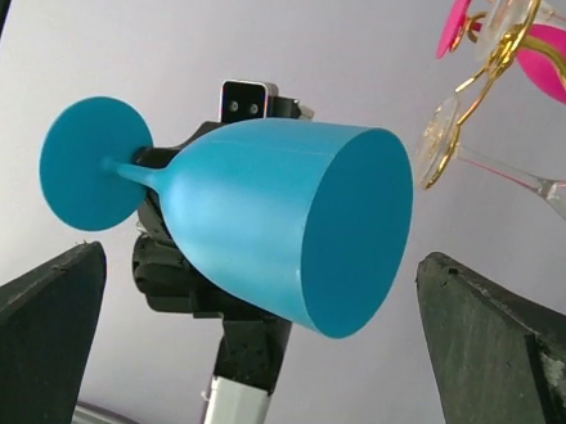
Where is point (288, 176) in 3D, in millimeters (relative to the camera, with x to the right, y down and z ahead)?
(2, -12, 188)

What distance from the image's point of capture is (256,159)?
200 mm

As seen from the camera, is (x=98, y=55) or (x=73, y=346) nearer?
(x=73, y=346)

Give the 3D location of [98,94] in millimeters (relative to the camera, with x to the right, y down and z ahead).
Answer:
(-276, -176, 819)

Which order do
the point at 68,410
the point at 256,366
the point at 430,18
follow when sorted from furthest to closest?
1. the point at 430,18
2. the point at 256,366
3. the point at 68,410

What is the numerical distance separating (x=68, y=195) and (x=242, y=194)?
0.15 metres

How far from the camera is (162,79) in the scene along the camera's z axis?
812 mm

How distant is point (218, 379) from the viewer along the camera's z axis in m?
0.50

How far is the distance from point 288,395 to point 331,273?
727 millimetres

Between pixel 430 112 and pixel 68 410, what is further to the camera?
pixel 430 112

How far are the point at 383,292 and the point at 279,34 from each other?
0.65 metres

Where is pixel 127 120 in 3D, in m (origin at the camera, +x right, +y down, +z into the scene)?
(-0.091, -0.054, 0.321)

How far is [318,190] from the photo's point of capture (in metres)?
0.18

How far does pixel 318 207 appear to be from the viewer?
181 millimetres

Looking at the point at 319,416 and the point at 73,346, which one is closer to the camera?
the point at 73,346

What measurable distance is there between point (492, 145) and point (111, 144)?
2.066 ft

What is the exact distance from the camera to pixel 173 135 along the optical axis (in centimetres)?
82.1

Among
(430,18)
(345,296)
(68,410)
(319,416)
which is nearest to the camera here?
(68,410)

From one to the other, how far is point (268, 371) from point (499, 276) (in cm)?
47.6

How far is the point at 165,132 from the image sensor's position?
823 millimetres

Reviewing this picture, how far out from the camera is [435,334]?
0.440ft

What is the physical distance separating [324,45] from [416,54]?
0.13 metres

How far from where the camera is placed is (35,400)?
0.348 feet
